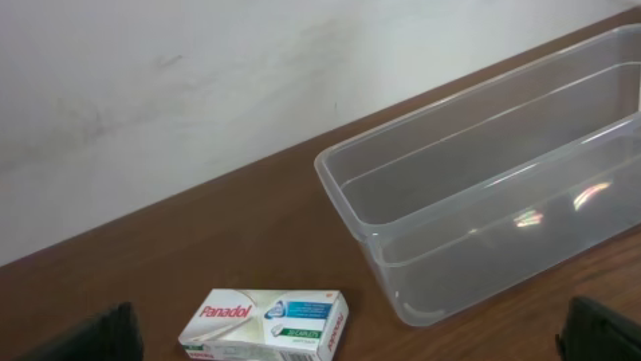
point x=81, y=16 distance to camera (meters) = 0.526
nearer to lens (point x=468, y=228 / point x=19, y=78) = point x=468, y=228
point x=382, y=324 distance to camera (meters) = 0.313
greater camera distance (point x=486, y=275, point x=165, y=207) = point x=165, y=207
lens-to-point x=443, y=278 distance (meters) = 0.279
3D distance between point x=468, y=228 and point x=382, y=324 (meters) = 0.100
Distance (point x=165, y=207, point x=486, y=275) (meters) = 0.463
